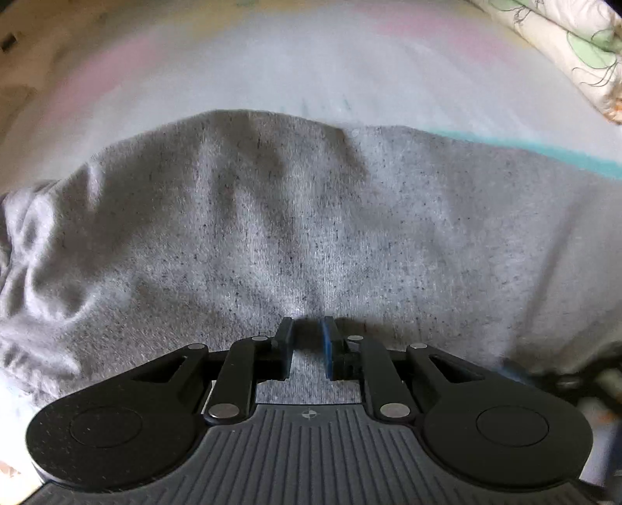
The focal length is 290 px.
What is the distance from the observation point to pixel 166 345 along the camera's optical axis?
0.146m

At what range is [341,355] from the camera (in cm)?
9.9

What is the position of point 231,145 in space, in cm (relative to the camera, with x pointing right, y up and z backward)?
(-5.4, 8.2, -18.3)

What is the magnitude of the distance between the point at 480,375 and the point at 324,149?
167 millimetres

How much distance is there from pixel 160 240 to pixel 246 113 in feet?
0.353

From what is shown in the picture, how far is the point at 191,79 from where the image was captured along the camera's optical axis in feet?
0.927

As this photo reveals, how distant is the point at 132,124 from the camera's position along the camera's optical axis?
0.838 ft

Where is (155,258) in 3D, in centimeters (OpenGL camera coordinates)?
(-9.3, 0.4, -15.8)

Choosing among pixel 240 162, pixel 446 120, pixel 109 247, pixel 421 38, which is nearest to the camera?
pixel 109 247

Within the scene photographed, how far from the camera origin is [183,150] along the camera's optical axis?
177mm

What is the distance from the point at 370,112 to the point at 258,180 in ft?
0.509

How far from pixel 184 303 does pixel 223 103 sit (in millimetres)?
218

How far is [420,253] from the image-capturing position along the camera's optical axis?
0.577 feet

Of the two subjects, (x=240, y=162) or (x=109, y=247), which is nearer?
(x=109, y=247)

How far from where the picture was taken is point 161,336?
0.147 m

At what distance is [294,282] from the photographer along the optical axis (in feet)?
0.544

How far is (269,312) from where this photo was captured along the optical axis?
0.158 meters

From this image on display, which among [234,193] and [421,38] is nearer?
[234,193]

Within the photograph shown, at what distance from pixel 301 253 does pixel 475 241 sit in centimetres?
12.3

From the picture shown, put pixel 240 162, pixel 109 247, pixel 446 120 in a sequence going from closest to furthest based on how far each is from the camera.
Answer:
pixel 109 247 → pixel 240 162 → pixel 446 120

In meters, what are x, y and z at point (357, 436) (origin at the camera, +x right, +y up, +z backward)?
(0.010, -0.036, -0.053)

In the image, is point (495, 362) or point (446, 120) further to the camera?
point (446, 120)

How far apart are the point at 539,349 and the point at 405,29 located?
1.631ft
